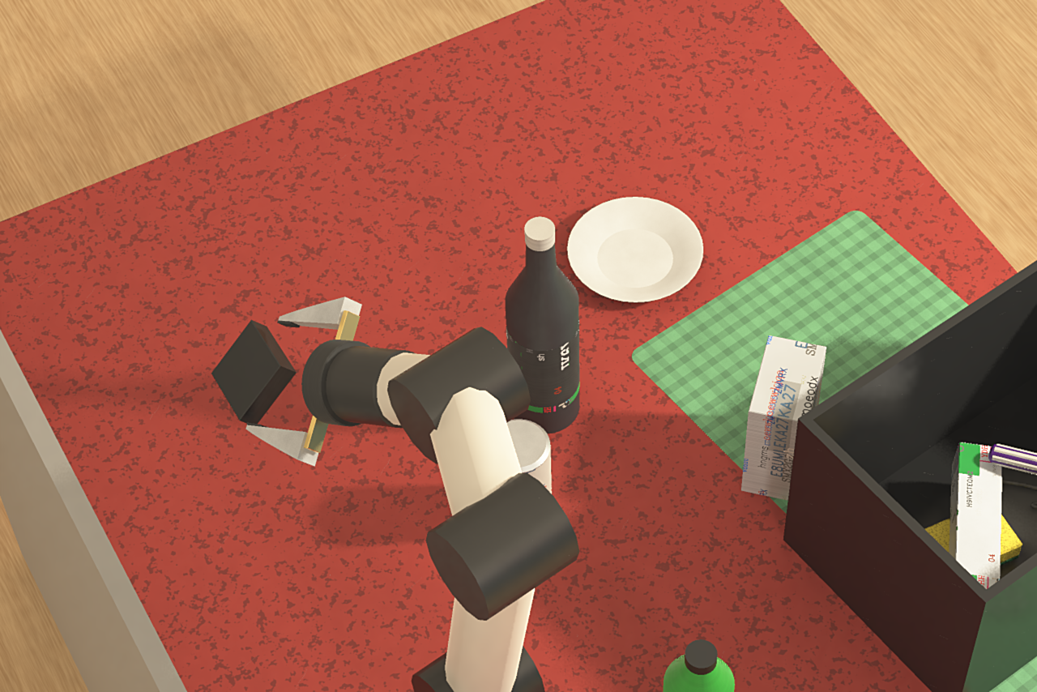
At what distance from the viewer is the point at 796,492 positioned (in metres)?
2.328

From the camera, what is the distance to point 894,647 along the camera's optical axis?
2.325m

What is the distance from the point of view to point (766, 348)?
238.2 centimetres

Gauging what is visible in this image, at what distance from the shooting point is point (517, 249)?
265.9cm

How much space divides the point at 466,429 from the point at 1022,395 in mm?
851

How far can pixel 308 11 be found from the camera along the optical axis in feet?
12.564

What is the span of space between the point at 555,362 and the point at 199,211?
53.8 cm

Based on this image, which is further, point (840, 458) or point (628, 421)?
point (628, 421)

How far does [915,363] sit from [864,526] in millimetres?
179

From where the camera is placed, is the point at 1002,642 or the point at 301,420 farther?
the point at 301,420

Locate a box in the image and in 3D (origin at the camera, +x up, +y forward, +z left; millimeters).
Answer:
[976, 513], at (-169, 2340, -463)

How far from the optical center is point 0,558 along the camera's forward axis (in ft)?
10.521

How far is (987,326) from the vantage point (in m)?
2.357

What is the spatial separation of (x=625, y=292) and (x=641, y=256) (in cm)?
6.3

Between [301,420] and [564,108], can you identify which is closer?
[301,420]

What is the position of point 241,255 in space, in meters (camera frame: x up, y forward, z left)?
(0.104, 2.664, 0.319)

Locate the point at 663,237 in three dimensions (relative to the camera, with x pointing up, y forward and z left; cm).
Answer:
(12.5, 265.8, -16.6)

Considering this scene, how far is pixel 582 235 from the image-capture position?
8.691ft
